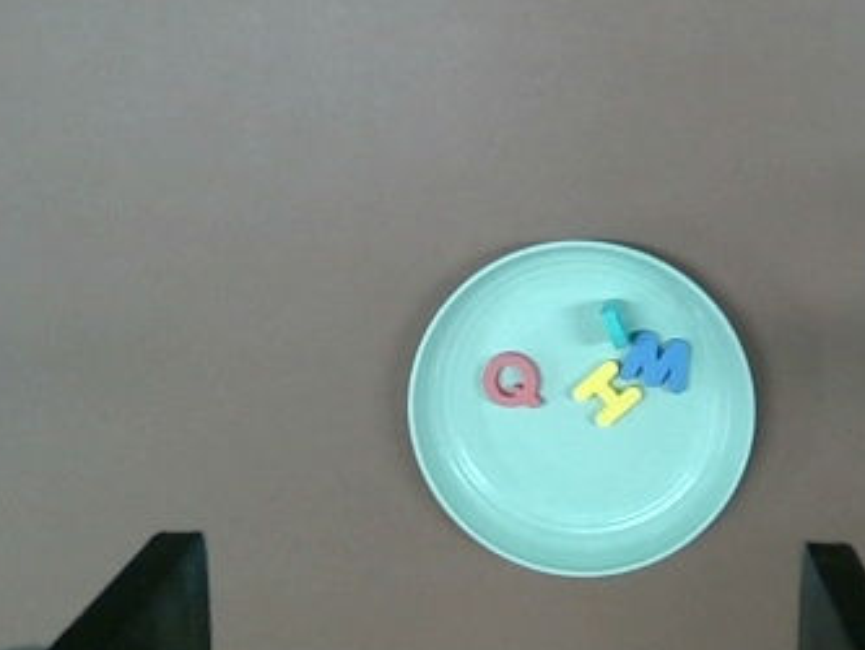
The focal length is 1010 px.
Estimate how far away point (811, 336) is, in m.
0.593
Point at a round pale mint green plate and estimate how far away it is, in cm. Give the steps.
Location: (575, 497)
Edge pixels: (409, 409), (754, 409)
Size in the image = 754 - 409 = 345 px
Real size ~ 20.1 cm
Distance from the camera = focal length * real size / size in the image = 1010 * 20.1 / 345 = 58.8 cm
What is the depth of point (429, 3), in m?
0.586
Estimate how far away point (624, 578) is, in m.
0.616
